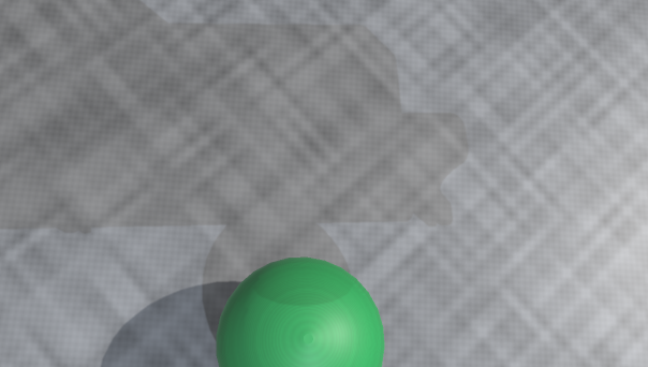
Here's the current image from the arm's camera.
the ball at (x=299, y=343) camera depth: 14.1cm
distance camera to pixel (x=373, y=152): 19.6cm
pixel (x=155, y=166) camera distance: 18.8cm
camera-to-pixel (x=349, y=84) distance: 20.1cm
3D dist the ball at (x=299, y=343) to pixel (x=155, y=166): 7.3cm
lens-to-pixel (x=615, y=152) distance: 20.5cm
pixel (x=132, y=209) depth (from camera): 18.4cm
